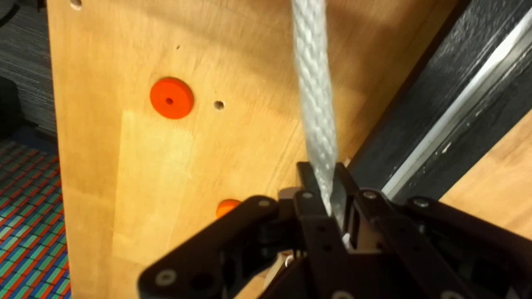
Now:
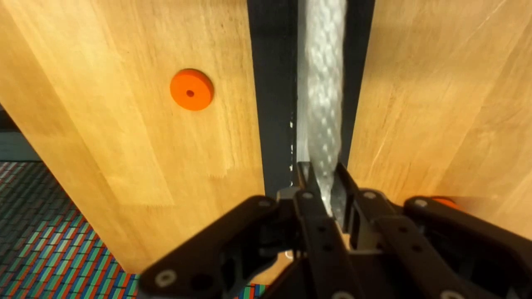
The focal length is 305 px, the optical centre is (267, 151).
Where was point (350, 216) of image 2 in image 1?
on the gripper
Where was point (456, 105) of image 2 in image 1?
hidden
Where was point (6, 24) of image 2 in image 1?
[113, 126]
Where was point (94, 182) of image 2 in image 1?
[100, 234]
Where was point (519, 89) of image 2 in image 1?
hidden
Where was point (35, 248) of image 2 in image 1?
out of view
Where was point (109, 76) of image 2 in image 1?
[172, 181]
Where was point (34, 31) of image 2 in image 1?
[132, 138]
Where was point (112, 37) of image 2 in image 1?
[192, 164]
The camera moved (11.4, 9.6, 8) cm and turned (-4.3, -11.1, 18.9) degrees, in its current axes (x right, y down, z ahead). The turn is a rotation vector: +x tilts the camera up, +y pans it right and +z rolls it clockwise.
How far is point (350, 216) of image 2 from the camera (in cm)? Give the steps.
Same point in image 1: it moves with the camera, so can't triangulate
Depth by eye ≈ 13.4 cm
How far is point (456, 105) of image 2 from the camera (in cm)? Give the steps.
Same point in image 1: hidden, so can't triangulate
Depth by eye ≈ 25.9 cm
